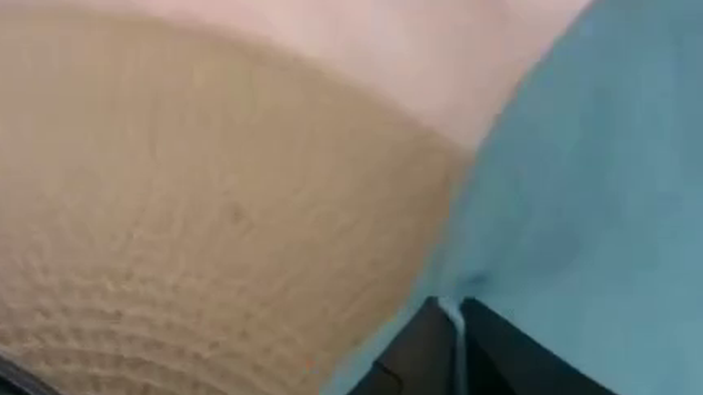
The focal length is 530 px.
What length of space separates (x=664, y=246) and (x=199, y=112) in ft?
0.56

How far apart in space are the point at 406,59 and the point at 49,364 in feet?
0.48

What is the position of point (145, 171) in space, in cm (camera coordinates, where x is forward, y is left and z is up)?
(15.5, 5.7, 0.7)

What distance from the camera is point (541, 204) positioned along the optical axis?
184 mm

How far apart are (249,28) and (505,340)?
0.15m

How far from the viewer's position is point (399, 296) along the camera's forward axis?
154 millimetres

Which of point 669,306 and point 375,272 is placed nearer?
point 375,272

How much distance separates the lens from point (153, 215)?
0.491ft

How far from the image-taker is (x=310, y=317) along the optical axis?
0.478 ft

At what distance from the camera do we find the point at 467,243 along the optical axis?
6.58 inches

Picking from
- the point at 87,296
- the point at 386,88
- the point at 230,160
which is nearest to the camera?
the point at 87,296

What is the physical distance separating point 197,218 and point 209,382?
0.04 m

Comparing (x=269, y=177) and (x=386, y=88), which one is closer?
(x=269, y=177)

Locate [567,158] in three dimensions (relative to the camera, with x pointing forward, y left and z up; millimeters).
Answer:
(195, -82, 15)

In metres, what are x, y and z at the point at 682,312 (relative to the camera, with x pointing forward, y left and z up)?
(0.178, -0.120, -0.042)

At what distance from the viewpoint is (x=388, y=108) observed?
18.5 centimetres

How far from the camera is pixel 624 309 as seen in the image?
0.17m

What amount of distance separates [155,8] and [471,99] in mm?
112

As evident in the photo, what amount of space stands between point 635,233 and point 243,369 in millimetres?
147

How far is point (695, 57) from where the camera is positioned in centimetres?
22.9

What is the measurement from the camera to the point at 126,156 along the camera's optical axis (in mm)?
155

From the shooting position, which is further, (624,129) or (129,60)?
(624,129)

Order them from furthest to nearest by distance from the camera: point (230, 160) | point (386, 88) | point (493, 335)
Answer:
point (386, 88)
point (230, 160)
point (493, 335)
